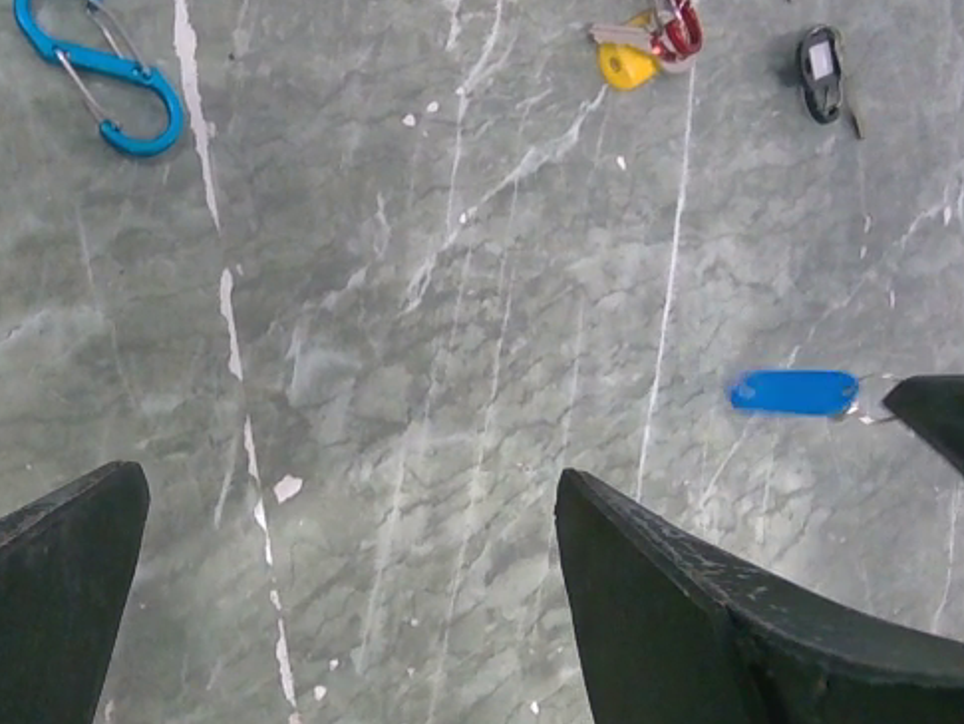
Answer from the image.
> Swinging the camera left or right: which one points it more at the red clip @ [680, 22]?
right
> A vertical line sweeps across the photo from right to left. Which does it reach last, the blue clip @ [70, 56] or the red clip @ [680, 22]?
the blue clip
> Once the photo is flipped top to bottom, which side of the frame holds the blue clip @ [70, 56], left or right?
left
> In a depth map coloured red for near and blue for far, would the blue clip @ [70, 56] be redder than the red clip @ [680, 22]?
yes
> A robot must accept the correct claim about distance to the camera. Which does it accept: the red clip @ [680, 22] is nearer or the blue clip @ [70, 56] is nearer?
the blue clip is nearer
